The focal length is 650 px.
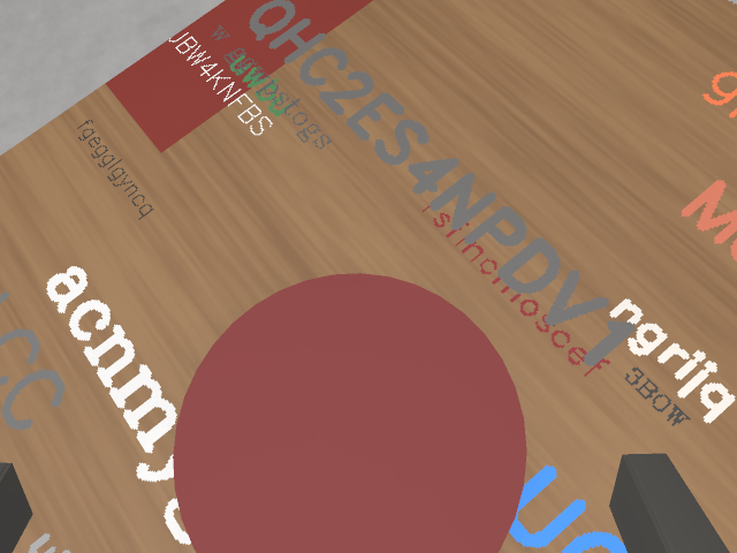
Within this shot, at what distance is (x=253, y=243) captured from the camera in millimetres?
218

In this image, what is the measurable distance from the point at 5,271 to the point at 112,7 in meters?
1.595

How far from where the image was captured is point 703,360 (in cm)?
18.5

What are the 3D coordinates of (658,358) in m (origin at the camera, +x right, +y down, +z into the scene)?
(0.083, 0.024, 0.187)

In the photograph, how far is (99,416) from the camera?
0.663 feet

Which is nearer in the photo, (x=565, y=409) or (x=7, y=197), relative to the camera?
(x=565, y=409)

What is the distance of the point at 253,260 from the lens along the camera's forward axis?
0.707 ft

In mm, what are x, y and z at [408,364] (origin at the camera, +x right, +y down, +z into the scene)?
(12, 26, 191)

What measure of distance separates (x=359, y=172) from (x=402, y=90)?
0.036 meters

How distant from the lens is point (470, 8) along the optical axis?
0.798 ft

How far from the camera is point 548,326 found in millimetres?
194

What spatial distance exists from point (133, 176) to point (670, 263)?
0.601 ft

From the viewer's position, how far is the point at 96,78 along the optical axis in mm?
1511

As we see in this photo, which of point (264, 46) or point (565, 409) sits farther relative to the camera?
point (264, 46)

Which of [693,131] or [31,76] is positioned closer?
[693,131]

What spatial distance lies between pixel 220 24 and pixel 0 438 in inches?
6.65

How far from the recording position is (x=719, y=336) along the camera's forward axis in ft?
0.612
